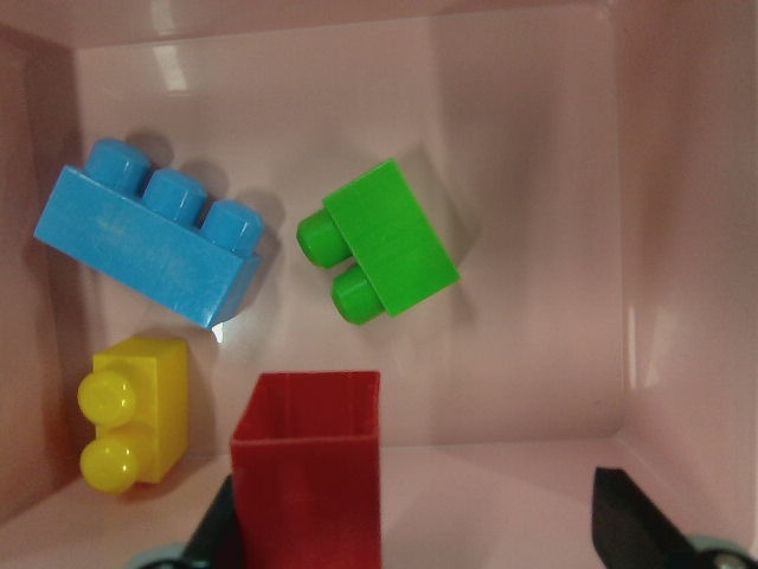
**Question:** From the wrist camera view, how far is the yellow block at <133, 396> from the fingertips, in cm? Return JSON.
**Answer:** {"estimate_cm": 14.8}

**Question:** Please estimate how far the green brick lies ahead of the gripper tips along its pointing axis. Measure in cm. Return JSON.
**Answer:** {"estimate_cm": 9.8}

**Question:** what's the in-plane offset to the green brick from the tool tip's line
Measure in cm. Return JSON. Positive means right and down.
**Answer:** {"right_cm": -1.6, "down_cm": -7.7}

